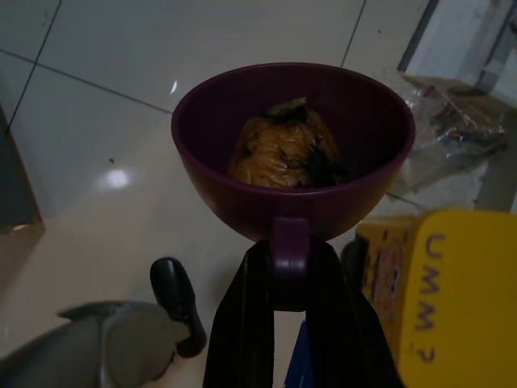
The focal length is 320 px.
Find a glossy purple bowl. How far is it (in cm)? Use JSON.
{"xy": [248, 89], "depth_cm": 15.9}
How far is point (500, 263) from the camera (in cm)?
32.6
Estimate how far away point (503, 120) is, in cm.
52.4
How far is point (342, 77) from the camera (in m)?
0.151
